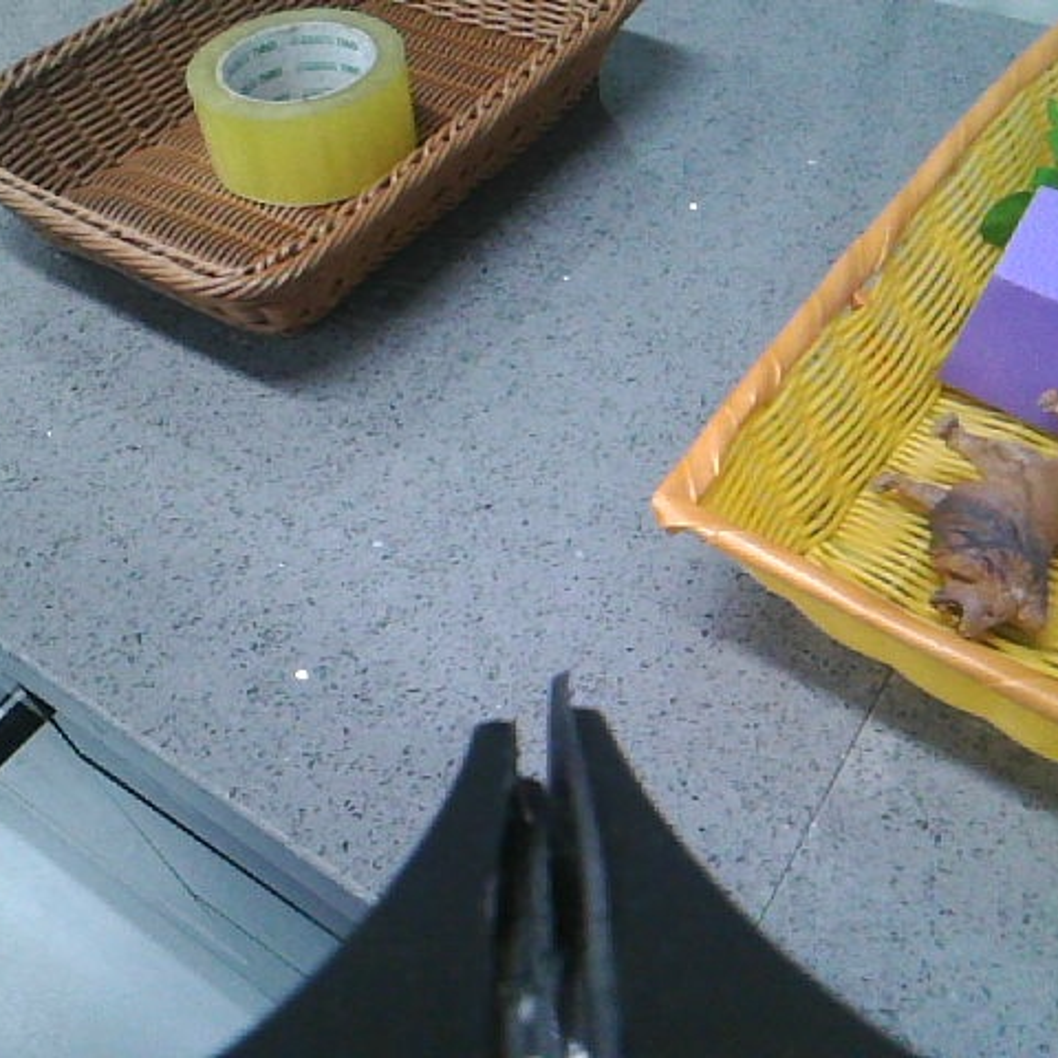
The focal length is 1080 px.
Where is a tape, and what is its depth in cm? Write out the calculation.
Location: (256, 98)
Opposite edges: (200, 128), (408, 86)
Apparent size = sqrt((408 - 200)**2 + (128 - 86)**2) = 212 px
True size ~ 10.5 cm
Depth = focal length * true size / apparent size = 1080 * 10.5 / 212 = 53.5 cm
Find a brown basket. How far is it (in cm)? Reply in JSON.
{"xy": [80, 137], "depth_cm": 58.5}
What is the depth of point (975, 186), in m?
0.467
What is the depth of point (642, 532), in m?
0.424
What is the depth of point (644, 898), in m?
0.078
